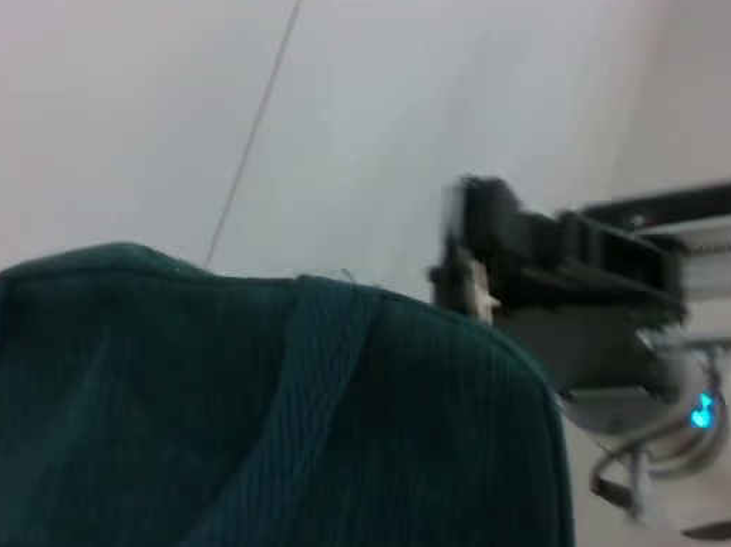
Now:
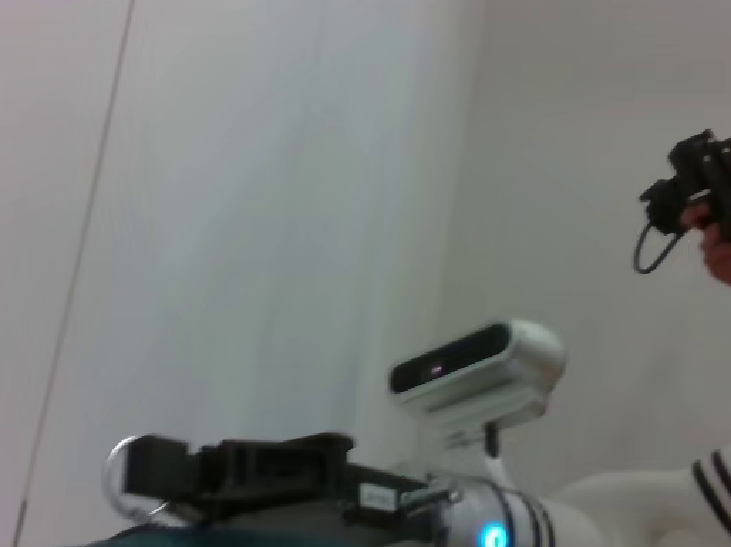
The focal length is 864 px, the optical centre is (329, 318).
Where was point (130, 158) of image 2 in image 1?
[312, 46]
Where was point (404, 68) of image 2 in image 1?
[597, 1]
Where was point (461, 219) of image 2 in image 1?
[628, 173]
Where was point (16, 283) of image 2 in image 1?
[192, 151]
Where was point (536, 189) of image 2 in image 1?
[716, 151]
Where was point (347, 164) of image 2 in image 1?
[521, 92]
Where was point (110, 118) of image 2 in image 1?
[300, 2]
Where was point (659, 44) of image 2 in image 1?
out of view
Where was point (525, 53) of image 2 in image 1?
[729, 4]
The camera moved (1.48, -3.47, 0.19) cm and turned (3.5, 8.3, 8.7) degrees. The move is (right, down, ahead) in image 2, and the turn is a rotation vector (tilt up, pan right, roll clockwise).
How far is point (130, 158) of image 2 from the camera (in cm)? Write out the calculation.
Same point in image 1: (312, 46)
Lens distortion: small
Corrected for the turn = (312, 46) rotated by (-3.5, -8.3, -8.7) degrees = (150, 114)
Disparity in y = 114 - 158 = -44 px
Pixels from centre = 114 - 318 = -204 px
Depth = (focal length × move down - pixels from centre × move ahead) / disparity = (864 × (-3.47) - (-204) × 0.19) / (-44) = (-2998.08 - (-38.76)) / (-44) = -2959.32 / (-44) = 67.3 cm
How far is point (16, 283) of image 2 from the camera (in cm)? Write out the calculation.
Same point in image 1: (192, 151)
Lens distortion: small
Corrected for the turn = (192, 151) rotated by (-3.5, -8.3, -8.7) degrees = (41, 233)
Disparity in y = 233 - 283 = -50 px
Pixels from centre = 233 - 318 = -85 px
Depth = (focal length × move down - pixels from centre × move ahead) / disparity = (864 × (-3.47) - (-85) × 0.19) / (-50) = (-2998.08 - (-16.15)) / (-50) = -2981.93 / (-50) = 59.6 cm
